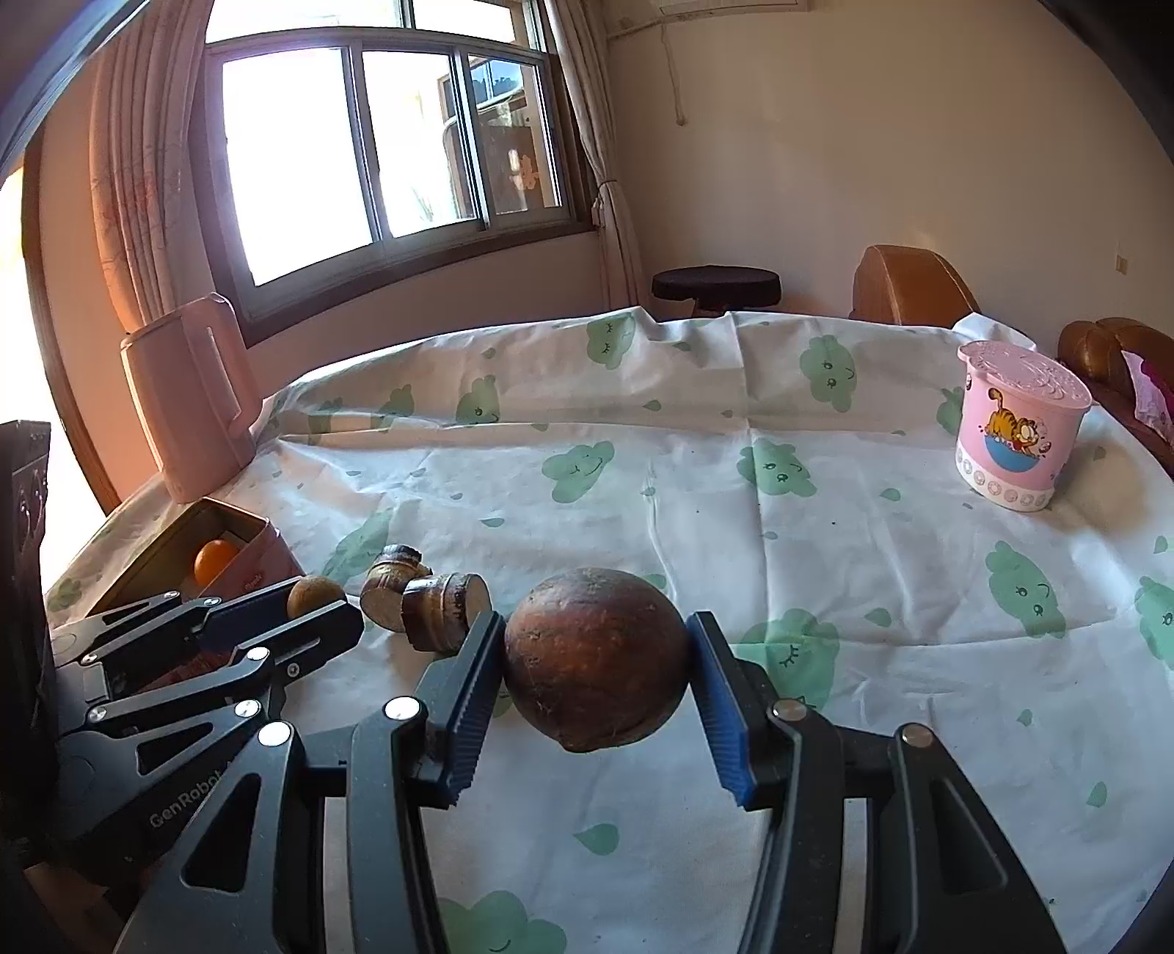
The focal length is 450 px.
<question>Which sits closer to the camera, the large dark brown round fruit at [596, 657] or the tin at [254, 562], in this frame? Return JSON.</question>
<answer>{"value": "large dark brown round fruit"}</answer>
<question>To grasp the large dark brown round fruit at [596, 657], what opening width is needed (millimeters)? Return JSON.</question>
<answer>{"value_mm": 44}</answer>
<question>Q: distance between the large dark brown round fruit at [596, 657] and the tin at [254, 562] (millimeters)? Return JSON.</question>
<answer>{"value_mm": 212}</answer>
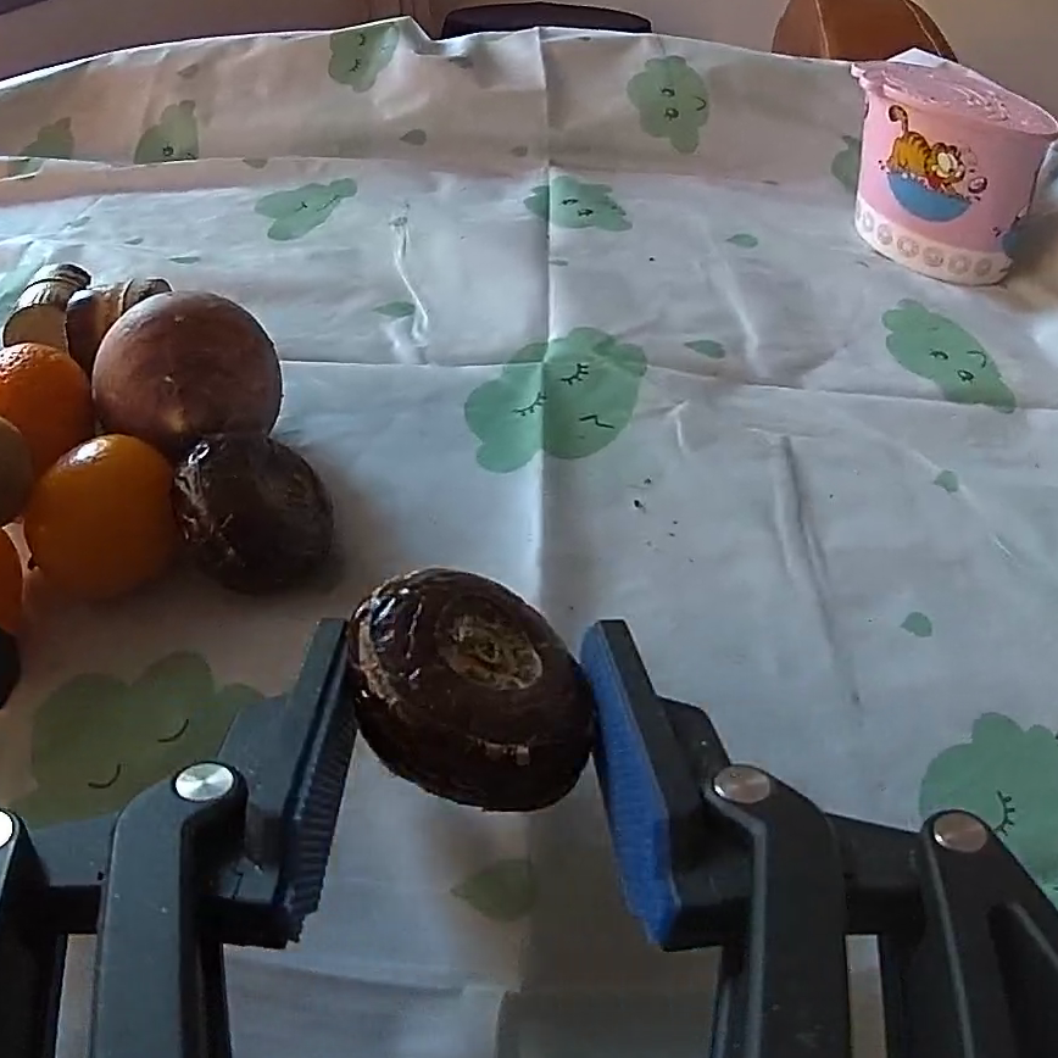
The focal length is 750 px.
<question>To grasp the dark fruit at [473, 688], what opening width is needed (millimeters)? Return JSON.</question>
<answer>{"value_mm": 33}</answer>
